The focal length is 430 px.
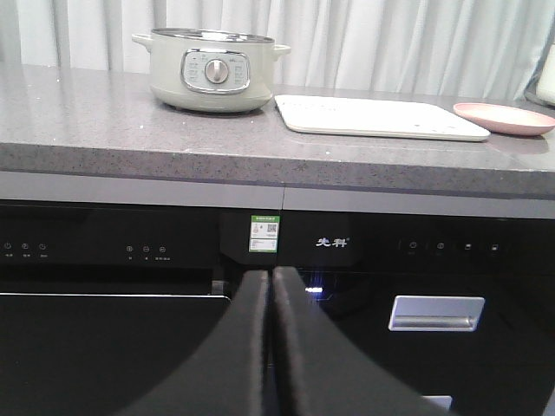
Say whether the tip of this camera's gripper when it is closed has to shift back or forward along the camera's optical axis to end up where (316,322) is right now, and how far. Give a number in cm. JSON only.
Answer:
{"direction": "back", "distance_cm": 3.3}

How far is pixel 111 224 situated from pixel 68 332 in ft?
0.676

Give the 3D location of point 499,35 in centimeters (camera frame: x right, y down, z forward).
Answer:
(64.7, -43.0, 120.8)

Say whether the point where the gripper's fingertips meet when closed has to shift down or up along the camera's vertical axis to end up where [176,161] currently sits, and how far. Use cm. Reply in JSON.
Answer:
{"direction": "up", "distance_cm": 7.0}

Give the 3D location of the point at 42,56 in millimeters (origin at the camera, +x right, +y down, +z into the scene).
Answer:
(-596, -353, 1146)

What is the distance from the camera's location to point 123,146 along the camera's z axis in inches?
23.62

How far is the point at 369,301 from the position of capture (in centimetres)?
74.4

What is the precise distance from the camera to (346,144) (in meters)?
0.701

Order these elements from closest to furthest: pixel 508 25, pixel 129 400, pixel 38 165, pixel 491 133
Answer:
pixel 38 165, pixel 129 400, pixel 491 133, pixel 508 25

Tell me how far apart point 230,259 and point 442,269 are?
35.8 centimetres

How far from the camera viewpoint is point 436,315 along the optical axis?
2.520 feet

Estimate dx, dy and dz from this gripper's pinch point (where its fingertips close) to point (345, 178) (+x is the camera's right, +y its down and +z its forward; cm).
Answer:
(11.6, -4.6, 51.5)

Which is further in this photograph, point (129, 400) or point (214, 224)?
point (129, 400)

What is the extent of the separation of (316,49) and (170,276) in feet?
2.500

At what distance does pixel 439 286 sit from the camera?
743mm

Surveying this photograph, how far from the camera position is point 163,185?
2.050 feet

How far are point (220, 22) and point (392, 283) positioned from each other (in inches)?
31.30

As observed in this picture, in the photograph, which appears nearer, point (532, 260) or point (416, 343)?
point (532, 260)

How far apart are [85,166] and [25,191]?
0.307 ft

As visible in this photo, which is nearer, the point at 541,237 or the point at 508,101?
the point at 541,237

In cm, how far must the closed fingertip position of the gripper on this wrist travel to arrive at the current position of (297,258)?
58.6

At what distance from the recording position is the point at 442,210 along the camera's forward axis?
67.9 cm

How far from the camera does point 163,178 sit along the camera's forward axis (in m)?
0.618

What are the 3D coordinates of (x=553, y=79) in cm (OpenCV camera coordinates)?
(76.6, -29.6, 115.4)

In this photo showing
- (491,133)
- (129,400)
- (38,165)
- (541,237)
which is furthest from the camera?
(491,133)

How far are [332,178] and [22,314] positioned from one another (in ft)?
1.721

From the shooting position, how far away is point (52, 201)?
619 millimetres
